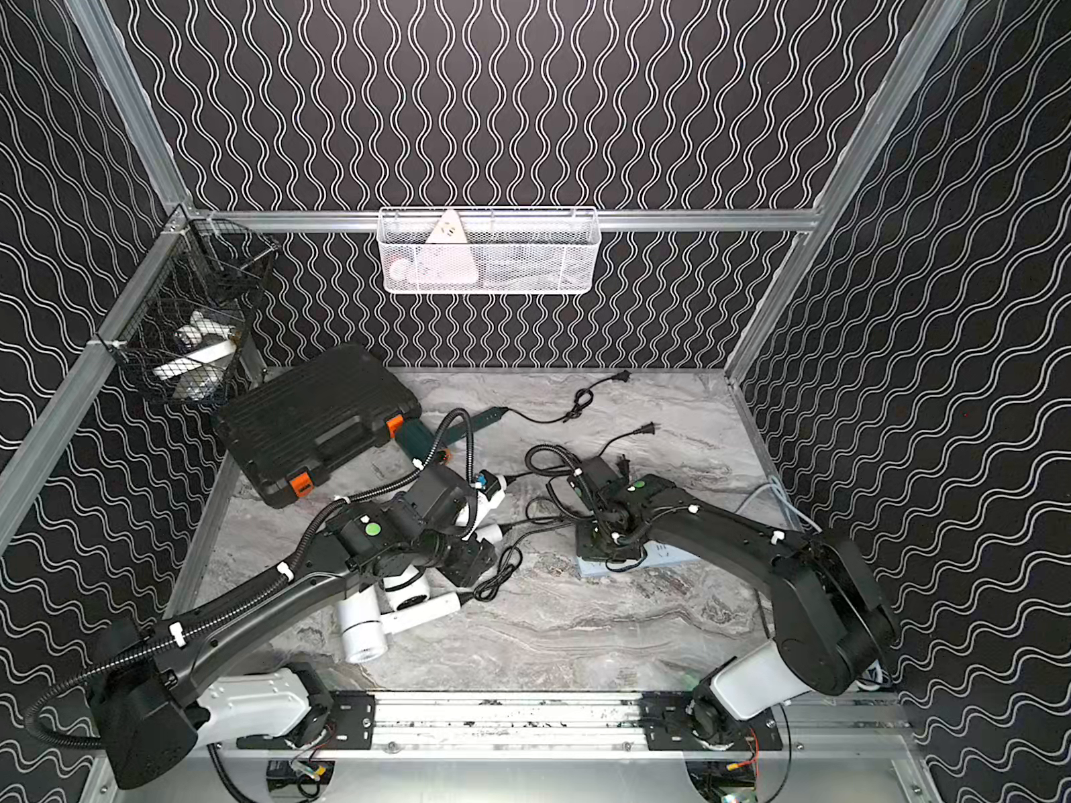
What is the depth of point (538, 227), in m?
0.934
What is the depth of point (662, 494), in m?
0.634
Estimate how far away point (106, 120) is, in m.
0.766
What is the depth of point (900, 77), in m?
0.760
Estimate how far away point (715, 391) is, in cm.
119.4
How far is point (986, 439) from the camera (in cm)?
63.3
